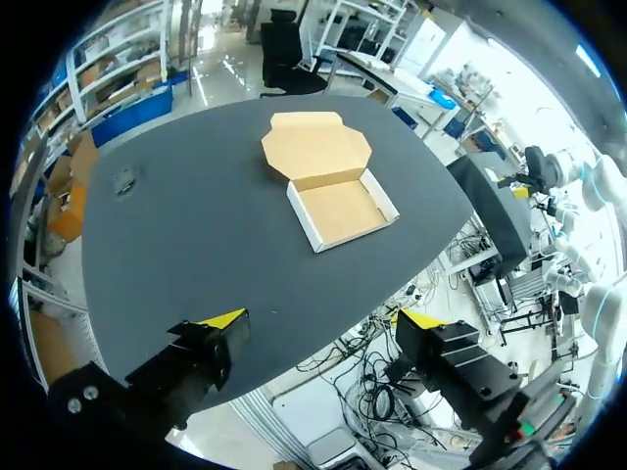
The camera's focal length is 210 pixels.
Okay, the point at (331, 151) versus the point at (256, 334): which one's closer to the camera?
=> the point at (256, 334)
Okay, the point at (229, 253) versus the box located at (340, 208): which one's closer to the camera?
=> the point at (229, 253)
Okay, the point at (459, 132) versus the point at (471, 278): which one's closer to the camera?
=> the point at (471, 278)
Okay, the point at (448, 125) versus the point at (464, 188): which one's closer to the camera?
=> the point at (464, 188)
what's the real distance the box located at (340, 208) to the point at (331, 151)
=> about 5.2 inches
